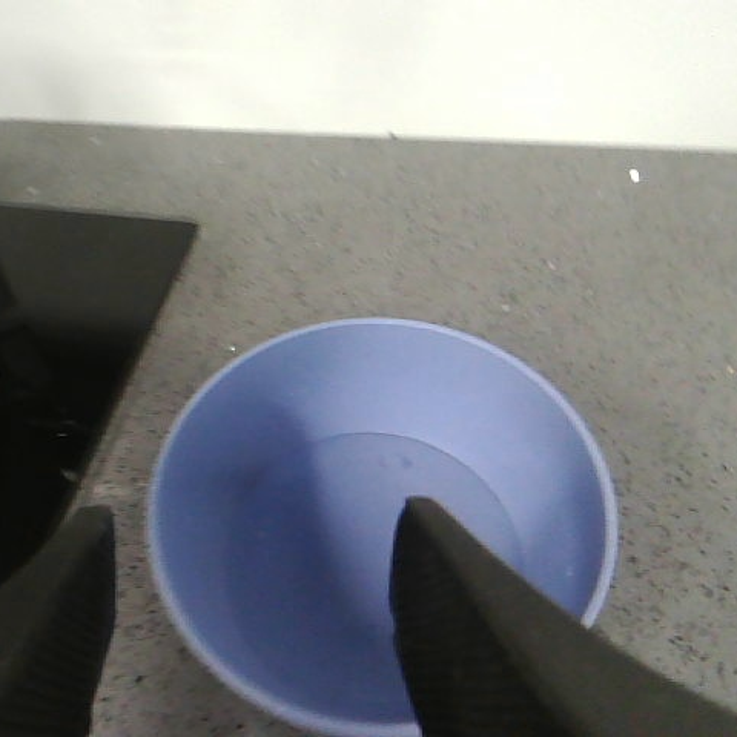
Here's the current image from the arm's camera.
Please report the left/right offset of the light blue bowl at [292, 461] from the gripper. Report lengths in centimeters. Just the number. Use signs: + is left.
-1.5
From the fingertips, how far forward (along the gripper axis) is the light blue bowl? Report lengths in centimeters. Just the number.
18.2
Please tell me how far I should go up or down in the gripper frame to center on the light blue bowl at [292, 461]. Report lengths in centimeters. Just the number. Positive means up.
-8.4
